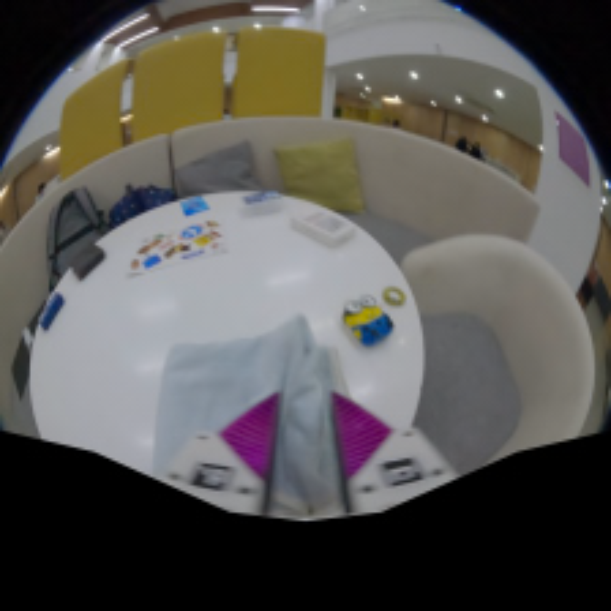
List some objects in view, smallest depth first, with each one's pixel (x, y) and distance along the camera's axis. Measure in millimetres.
yellow blue minion toy: [364, 317], 296 mm
green tape roll: [394, 295], 362 mm
gray cushion: [470, 405], 425 mm
sticker sheet: [205, 238], 454 mm
white plastic box: [325, 227], 454 mm
white plastic box: [260, 203], 509 mm
blue packet: [192, 205], 573 mm
dark blue patterned bag: [135, 203], 847 mm
gray cushion: [396, 238], 988 mm
gray cushion: [233, 167], 994 mm
yellow cushion: [325, 173], 1027 mm

